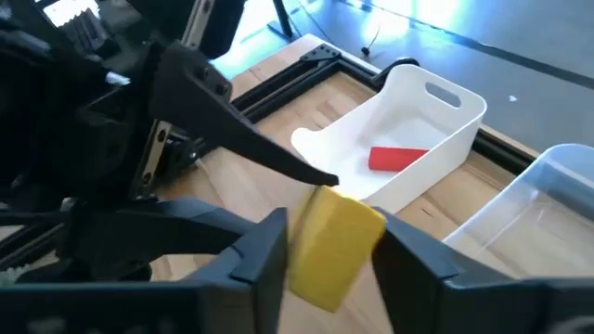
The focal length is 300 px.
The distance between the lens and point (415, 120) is 43.4 cm.
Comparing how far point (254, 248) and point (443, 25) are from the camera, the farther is point (443, 25).
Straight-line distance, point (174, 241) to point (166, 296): 9.2 cm.
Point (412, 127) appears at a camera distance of 42.7 cm.
